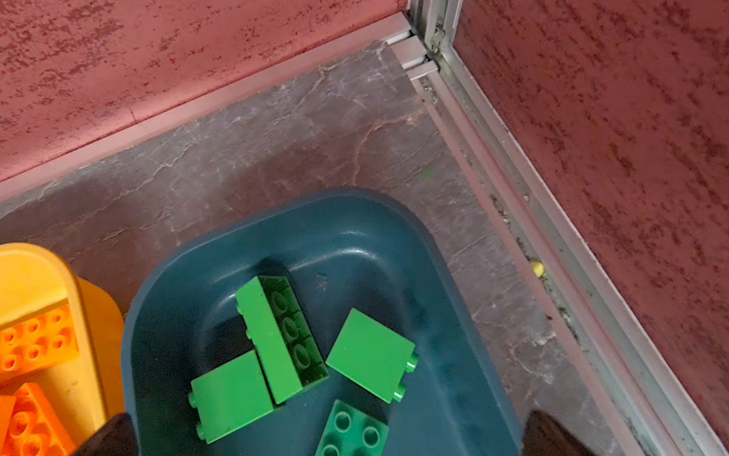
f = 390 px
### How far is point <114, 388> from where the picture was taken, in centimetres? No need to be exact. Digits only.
19

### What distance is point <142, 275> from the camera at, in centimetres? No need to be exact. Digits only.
26

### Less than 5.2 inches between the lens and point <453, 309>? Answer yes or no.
No.

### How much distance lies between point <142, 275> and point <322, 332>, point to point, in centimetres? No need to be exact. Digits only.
13

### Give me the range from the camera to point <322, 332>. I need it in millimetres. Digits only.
246

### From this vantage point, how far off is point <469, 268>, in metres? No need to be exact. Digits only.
0.26

